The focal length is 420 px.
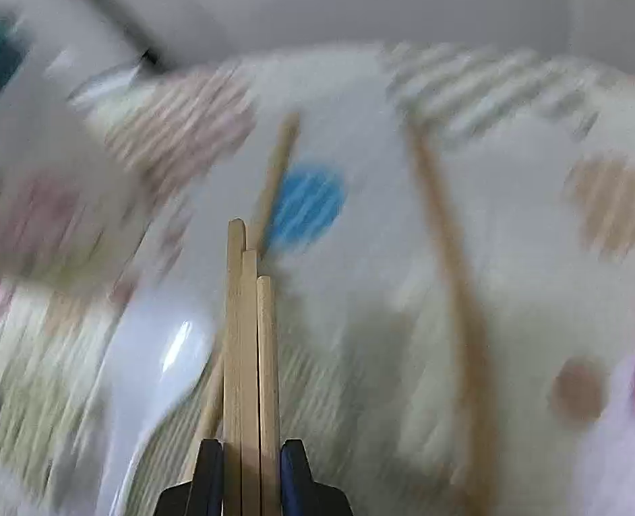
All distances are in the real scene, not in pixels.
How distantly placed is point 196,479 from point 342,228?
0.109 meters

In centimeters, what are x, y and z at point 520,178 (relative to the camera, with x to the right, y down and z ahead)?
(8.2, -3.5, 15.2)

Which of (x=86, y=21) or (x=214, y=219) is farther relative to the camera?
(x=86, y=21)

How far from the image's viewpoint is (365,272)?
15.3cm

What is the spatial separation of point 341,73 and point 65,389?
220 mm

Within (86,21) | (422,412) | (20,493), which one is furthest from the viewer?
(86,21)

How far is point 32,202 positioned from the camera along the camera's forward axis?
139 millimetres

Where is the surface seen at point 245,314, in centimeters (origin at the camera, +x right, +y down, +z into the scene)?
(-2.4, 1.9, 13.8)

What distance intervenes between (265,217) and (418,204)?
6.6cm

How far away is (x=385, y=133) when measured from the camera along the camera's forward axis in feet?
0.597

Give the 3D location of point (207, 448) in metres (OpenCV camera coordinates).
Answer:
(-0.029, 0.052, 0.102)

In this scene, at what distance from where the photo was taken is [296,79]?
0.220 metres

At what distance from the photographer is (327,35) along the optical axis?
312 millimetres

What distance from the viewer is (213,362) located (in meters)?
0.152

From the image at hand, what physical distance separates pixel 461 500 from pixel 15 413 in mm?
230

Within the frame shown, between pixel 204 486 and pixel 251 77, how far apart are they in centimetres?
22.4

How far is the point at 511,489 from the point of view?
10.3cm

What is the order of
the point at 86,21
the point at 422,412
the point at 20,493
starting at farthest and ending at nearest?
the point at 86,21, the point at 20,493, the point at 422,412

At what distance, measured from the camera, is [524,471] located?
10.4cm

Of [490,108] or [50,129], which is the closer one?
[50,129]

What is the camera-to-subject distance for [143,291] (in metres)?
0.185

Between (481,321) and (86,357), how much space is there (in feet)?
0.584

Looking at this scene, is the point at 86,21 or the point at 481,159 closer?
the point at 481,159
